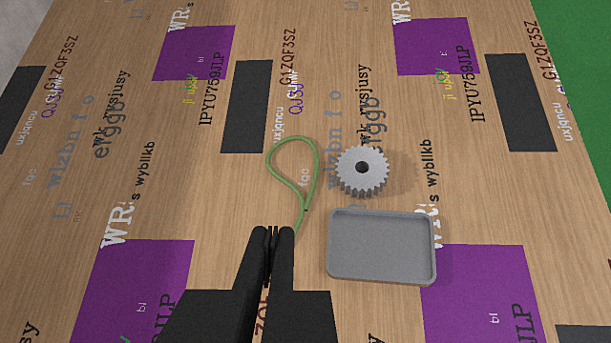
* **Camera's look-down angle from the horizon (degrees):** 61
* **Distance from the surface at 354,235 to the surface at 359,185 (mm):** 53
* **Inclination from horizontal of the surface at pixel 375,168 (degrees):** 0
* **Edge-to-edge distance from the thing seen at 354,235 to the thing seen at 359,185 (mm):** 15
